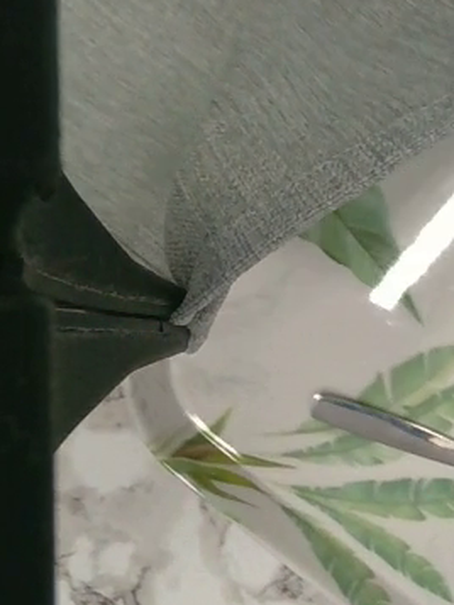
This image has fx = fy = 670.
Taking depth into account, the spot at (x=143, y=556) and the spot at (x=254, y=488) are 7 cm apart.
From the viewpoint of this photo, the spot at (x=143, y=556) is 29 cm away.
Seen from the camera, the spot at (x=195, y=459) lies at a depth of 25 cm.
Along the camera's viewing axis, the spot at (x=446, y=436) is 22 cm out.
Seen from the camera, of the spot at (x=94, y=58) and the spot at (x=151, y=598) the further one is the spot at (x=151, y=598).
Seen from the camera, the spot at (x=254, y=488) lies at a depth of 25 cm.
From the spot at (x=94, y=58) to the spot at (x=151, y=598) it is 22 cm.
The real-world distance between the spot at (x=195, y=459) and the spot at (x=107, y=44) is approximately 15 cm.
